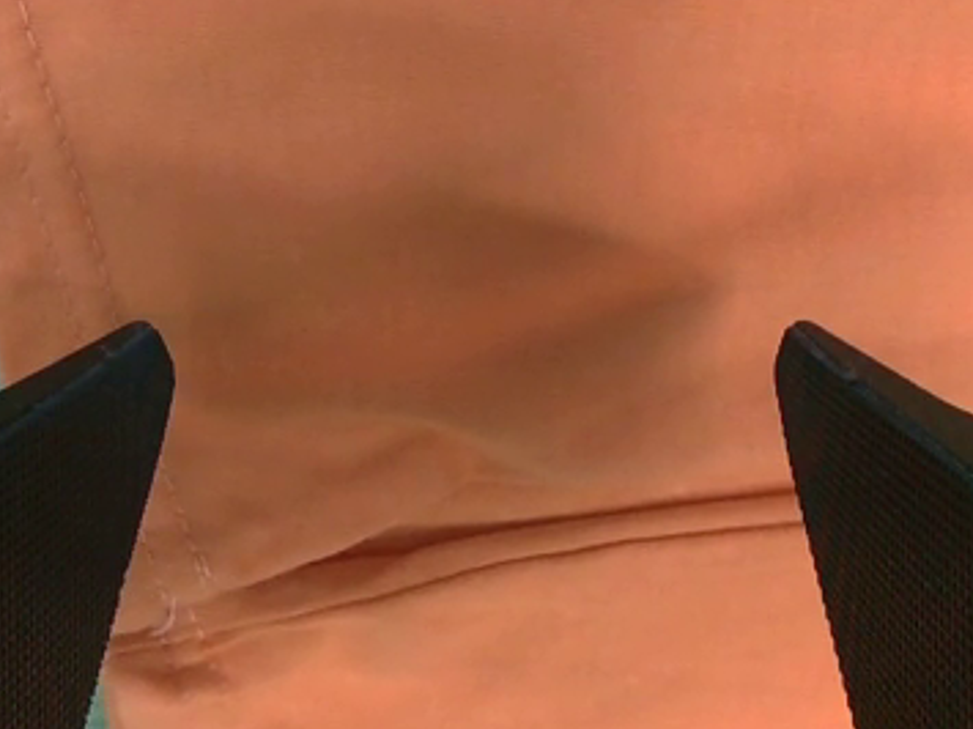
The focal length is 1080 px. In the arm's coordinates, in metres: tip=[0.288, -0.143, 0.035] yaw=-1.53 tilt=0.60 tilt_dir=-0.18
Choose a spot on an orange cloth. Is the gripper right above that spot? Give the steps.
Orange cloth: at (470, 174)
Spot straight below the gripper: (452, 301)
Gap right in the image: about 0.003 m
Gap up in the image: about 0.020 m
Image right, in the arm's axes = (cos(yaw), sin(yaw)) = (cos(-1.53), sin(-1.53)) = (0.041, -0.999)
Image up, in the arm's axes = (-sin(yaw), cos(yaw)) = (0.999, 0.041)
Move = gap right * image right + gap up * image up = 0.003 * (0.041, -0.999) + 0.020 * (0.999, 0.041) = (0.020, -0.002) m
New position = tip + move = (0.288, -0.143) + (0.020, -0.002) = (0.308, -0.145) m
Distance to move = sqrt(0.020^2 + (-0.002)^2) = 0.02010 m
Lined up (within 0.02 m)? 0.02010 >= 0.02, so no
